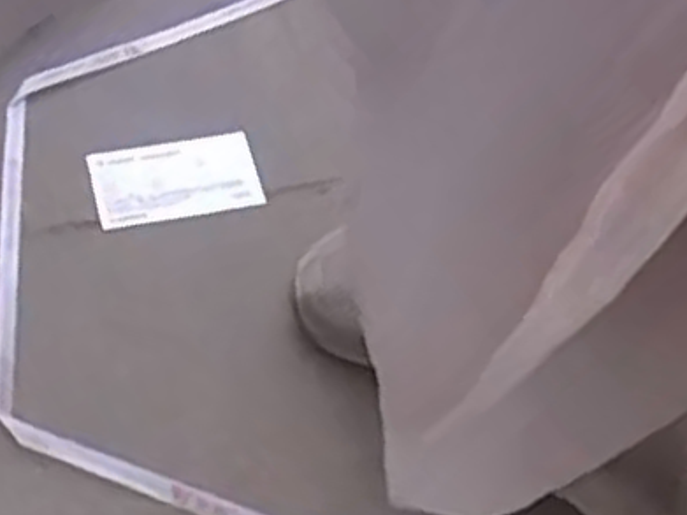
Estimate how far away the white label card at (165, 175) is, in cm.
66.3
